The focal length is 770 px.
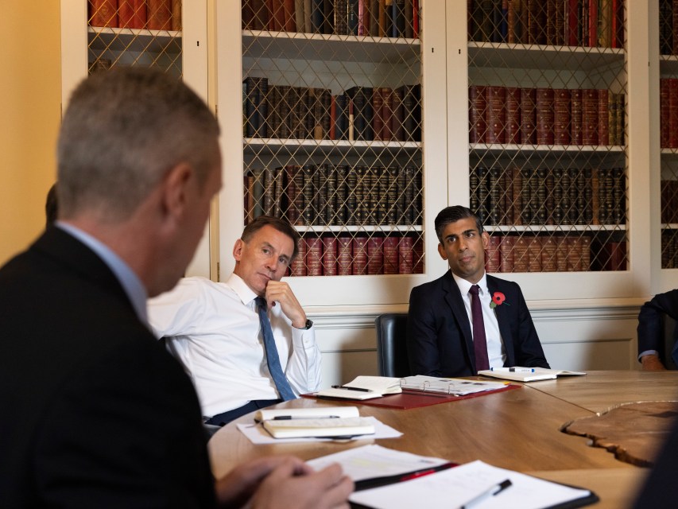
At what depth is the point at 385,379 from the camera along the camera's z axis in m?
2.33

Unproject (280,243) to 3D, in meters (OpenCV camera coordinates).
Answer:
(-0.22, -0.04, 2.88)

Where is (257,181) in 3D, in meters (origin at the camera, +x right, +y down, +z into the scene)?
(-0.34, -0.30, 3.25)

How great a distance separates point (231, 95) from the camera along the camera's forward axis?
3.16 metres

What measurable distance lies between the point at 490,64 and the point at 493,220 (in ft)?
2.47

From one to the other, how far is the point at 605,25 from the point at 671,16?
0.37 m

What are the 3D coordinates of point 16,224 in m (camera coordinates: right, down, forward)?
(-1.42, -0.13, 3.42)

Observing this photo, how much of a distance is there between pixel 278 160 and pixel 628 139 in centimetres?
161

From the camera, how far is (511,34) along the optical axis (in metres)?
3.48

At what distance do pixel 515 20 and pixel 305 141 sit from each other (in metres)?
1.12

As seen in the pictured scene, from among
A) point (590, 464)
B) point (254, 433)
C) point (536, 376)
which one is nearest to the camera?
point (590, 464)

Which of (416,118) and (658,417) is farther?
(416,118)

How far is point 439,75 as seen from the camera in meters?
3.39

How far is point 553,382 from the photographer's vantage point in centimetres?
240

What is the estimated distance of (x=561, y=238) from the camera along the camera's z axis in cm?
358

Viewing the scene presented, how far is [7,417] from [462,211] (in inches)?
103

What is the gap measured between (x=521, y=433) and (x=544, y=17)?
240cm

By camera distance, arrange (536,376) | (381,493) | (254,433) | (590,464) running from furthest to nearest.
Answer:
(536,376)
(254,433)
(590,464)
(381,493)

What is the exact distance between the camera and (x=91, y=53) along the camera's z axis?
3.16m

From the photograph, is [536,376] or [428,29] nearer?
[536,376]

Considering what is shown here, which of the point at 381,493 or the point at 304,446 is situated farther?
the point at 304,446

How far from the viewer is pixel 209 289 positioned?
107 inches

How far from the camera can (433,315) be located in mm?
3091
